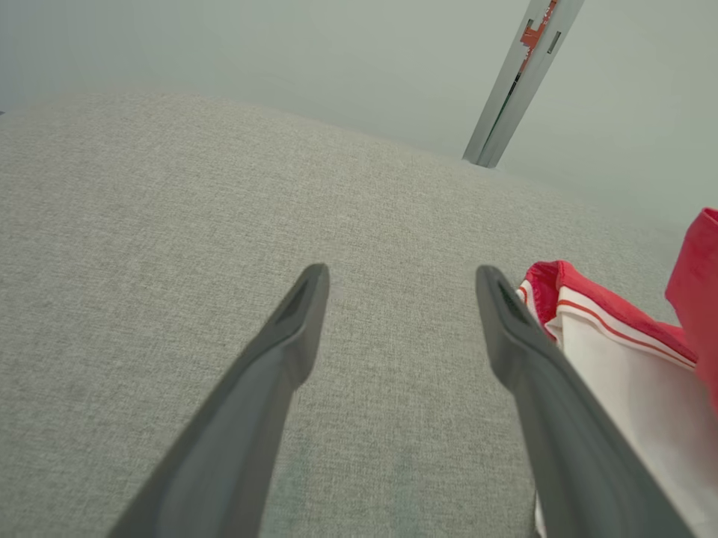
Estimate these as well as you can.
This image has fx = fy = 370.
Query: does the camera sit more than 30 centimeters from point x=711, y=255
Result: No
